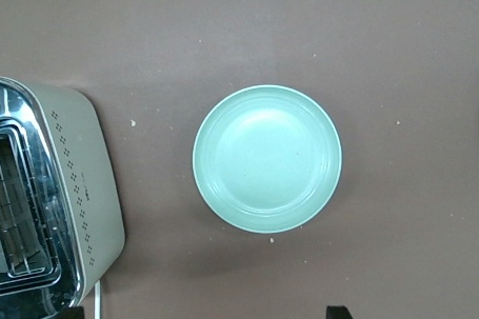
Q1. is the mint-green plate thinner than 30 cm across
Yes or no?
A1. Yes.

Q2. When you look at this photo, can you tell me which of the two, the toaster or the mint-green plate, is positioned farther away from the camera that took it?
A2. That would be the mint-green plate.

